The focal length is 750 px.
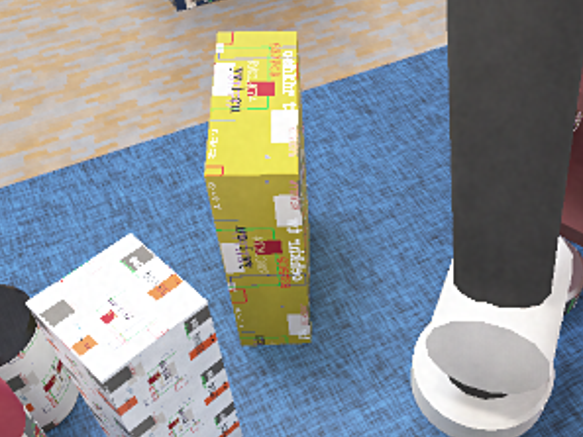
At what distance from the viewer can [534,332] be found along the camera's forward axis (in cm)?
45.9

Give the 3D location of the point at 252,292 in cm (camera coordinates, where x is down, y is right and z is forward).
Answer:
(5.8, -2.9, 58.2)

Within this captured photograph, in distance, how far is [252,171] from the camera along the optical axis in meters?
0.485

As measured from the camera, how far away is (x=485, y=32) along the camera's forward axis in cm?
32.9

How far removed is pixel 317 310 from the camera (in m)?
0.662

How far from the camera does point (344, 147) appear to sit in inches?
31.25

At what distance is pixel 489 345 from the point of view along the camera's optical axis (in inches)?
18.72

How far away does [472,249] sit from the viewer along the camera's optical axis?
1.445ft

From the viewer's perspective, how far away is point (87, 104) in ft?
6.895

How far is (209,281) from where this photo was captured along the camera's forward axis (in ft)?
2.263
